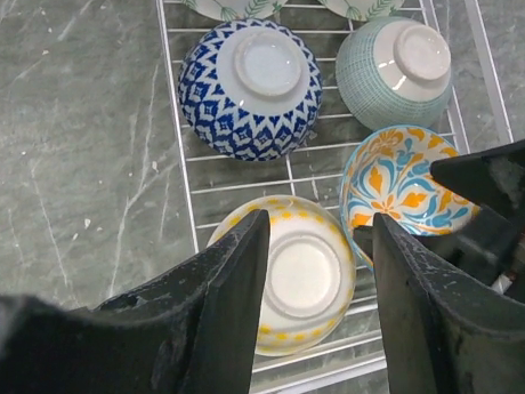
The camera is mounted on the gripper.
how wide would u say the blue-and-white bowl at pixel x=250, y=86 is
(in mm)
106 millimeters.
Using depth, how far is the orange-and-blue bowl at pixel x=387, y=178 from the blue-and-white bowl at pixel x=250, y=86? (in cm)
14.2 centimeters.
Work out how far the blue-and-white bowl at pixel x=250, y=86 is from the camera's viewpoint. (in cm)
30.7 centimeters.
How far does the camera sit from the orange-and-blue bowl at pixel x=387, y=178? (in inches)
14.9 inches.
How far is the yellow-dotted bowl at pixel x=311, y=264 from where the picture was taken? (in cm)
30.1 centimeters.
